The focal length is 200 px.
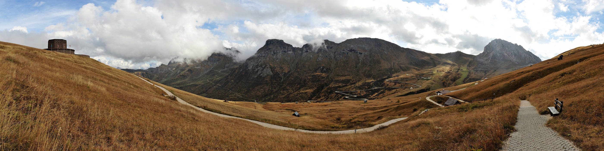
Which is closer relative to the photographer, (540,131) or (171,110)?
(540,131)

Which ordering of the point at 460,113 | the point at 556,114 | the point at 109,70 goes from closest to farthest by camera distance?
the point at 556,114 < the point at 460,113 < the point at 109,70

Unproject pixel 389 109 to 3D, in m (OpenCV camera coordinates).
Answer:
(26.17, 9.98, 58.53)

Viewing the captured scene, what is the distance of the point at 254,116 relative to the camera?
40.9m

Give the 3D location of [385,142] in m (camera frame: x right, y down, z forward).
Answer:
(6.69, 5.31, 15.69)

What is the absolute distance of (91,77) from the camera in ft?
85.9

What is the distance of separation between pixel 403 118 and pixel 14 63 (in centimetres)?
5059

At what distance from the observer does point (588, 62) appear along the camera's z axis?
132 feet

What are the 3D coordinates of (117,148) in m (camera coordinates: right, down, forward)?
(-7.54, 2.97, 8.02)

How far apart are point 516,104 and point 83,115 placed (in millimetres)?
39594

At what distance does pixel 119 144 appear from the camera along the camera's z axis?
838 centimetres

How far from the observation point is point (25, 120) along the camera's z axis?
691 cm

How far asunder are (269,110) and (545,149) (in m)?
66.3

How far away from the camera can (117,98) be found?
17.8 metres

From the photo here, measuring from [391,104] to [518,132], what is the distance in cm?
6435

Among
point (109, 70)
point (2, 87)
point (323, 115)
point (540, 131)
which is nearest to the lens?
point (2, 87)

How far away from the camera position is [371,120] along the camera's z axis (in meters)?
48.5

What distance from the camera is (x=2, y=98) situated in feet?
24.4

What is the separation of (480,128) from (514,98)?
31.6 meters

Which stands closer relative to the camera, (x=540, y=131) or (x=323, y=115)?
(x=540, y=131)

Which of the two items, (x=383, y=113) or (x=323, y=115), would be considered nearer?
(x=383, y=113)

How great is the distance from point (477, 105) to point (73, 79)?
4852 centimetres

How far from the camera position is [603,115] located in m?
10.7
